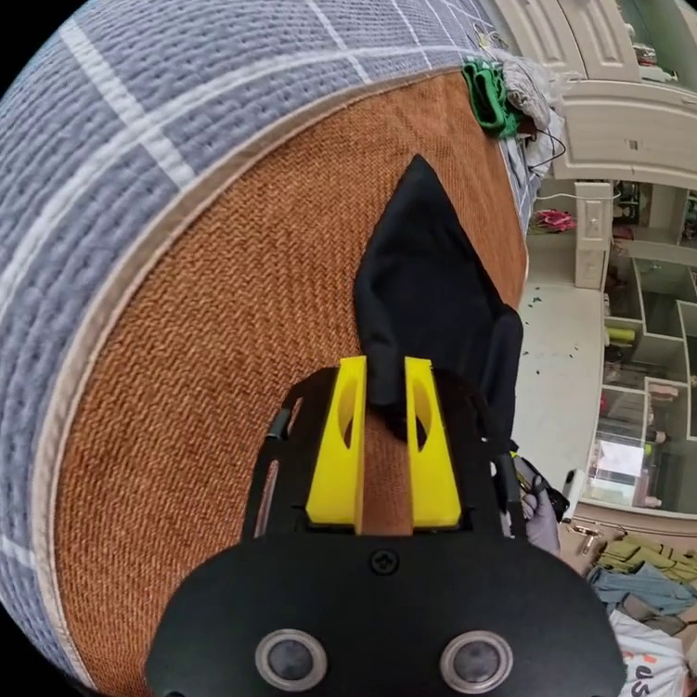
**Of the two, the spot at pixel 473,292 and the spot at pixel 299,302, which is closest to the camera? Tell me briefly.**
The spot at pixel 299,302 is closest.

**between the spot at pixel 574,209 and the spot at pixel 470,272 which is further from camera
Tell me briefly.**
The spot at pixel 574,209 lies farther out.

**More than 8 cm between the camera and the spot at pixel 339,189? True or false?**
true

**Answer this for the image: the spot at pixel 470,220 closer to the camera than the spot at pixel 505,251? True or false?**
true

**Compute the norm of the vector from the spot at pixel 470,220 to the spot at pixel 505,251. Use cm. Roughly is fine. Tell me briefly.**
roughly 29 cm

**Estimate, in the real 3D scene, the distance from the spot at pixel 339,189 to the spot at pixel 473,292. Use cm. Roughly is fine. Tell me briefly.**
Best guess: 30 cm.

